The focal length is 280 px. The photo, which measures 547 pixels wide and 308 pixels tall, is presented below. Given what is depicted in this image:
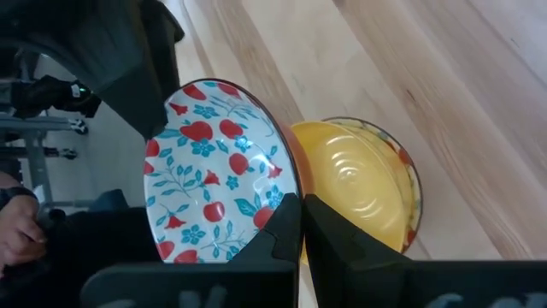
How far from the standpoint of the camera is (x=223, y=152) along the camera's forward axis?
17.3cm

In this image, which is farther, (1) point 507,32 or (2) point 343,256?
(1) point 507,32

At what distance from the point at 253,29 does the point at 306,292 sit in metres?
0.313

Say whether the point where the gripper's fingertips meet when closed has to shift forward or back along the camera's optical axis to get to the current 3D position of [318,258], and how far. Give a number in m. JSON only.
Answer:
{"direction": "back", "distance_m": 0.029}

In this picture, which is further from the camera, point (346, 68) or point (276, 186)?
point (346, 68)

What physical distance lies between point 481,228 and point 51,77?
0.791 m

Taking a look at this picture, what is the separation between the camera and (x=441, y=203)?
0.219 metres

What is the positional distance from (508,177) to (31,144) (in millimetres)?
3588

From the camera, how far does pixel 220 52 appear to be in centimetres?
38.3

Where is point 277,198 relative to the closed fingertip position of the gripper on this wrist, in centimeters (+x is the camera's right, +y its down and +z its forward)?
(-0.9, 0.6, 5.0)

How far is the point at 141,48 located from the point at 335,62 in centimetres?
19.4

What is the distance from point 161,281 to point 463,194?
9.26 inches

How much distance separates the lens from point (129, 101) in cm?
13.6

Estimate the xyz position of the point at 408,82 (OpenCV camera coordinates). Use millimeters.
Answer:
(113, -61, 232)

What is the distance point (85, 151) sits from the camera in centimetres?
312.4

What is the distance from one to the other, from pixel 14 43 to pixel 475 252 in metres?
0.301

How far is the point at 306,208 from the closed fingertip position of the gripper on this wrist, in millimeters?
18

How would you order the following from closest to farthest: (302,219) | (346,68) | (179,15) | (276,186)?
(302,219) < (276,186) < (346,68) < (179,15)

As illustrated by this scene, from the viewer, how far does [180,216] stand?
0.598 feet

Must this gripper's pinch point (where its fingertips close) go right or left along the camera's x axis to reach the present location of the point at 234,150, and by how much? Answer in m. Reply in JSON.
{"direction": "left", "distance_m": 0.034}

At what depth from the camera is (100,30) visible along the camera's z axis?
0.127 meters

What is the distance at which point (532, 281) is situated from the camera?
0.119 feet

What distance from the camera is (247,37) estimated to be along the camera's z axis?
0.349m

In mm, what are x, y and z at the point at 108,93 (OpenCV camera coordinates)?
(-80, -30, 132)

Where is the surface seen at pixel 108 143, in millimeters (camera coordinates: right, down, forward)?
(-1624, -120, 2703)

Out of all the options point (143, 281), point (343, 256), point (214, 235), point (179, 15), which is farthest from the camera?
point (179, 15)

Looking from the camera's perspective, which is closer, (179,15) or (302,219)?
(302,219)
